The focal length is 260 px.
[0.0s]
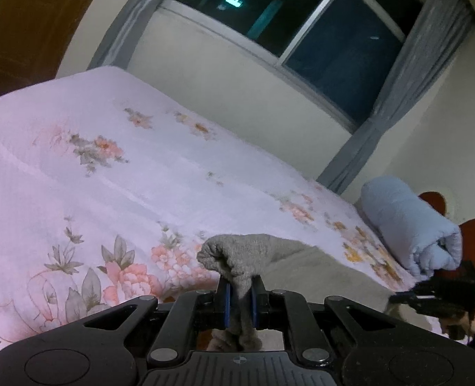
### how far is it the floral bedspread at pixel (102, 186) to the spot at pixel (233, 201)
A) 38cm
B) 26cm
B

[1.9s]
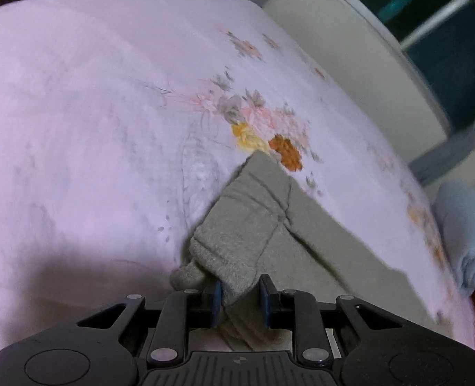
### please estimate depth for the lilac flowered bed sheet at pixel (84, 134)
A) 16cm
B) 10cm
A

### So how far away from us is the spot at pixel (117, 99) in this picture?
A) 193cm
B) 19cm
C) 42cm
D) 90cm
B

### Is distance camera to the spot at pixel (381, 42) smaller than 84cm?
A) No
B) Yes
A

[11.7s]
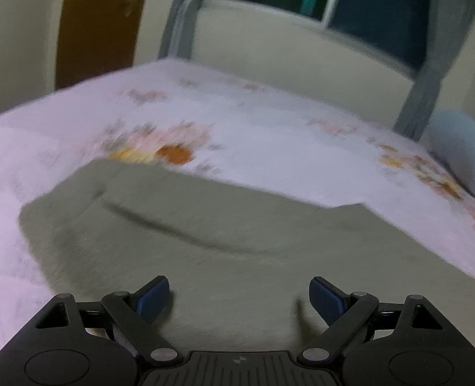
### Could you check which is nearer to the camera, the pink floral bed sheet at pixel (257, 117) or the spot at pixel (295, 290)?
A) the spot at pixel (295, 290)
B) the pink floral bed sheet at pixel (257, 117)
A

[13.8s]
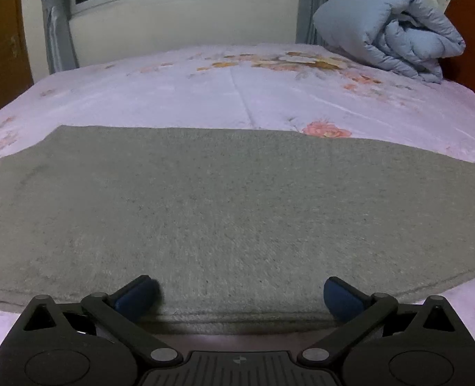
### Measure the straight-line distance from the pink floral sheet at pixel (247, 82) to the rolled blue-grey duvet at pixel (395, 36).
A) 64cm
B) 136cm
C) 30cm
A

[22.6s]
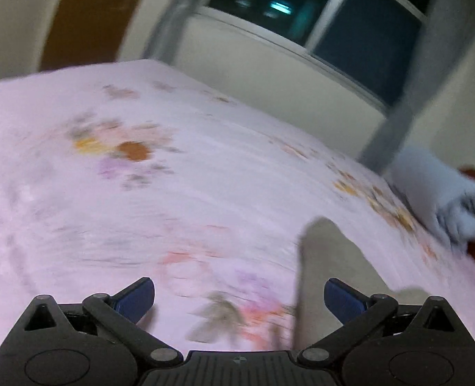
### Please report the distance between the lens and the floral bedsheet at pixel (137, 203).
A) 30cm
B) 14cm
A

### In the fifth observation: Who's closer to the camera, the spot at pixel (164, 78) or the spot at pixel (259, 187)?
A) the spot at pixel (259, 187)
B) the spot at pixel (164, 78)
A

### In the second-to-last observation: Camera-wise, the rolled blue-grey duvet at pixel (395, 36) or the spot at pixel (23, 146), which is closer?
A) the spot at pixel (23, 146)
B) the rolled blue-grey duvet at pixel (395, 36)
A

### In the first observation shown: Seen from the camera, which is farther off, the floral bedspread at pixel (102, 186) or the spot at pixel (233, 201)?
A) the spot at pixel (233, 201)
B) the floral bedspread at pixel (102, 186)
A

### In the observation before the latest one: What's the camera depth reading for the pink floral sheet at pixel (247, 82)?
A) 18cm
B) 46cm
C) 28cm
B

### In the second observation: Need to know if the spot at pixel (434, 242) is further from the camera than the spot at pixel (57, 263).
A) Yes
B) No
A

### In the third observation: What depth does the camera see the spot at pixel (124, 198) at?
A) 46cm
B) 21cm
B

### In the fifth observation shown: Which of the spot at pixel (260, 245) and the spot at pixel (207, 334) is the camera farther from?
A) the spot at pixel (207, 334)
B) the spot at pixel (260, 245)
B

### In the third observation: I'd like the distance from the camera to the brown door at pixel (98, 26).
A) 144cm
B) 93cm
A

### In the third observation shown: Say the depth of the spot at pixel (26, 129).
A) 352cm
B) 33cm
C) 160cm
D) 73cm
B

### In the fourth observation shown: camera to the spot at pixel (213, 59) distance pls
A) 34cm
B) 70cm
B

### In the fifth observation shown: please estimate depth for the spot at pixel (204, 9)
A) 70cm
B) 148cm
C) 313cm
B

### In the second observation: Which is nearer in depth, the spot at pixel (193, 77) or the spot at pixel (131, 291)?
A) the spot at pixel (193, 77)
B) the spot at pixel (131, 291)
B

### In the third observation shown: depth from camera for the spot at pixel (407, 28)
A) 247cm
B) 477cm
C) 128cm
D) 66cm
C

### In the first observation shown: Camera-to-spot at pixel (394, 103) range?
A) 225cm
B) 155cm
B

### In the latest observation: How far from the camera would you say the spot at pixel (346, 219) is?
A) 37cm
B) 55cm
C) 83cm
B

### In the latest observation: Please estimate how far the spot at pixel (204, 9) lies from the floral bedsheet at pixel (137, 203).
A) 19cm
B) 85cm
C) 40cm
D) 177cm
D

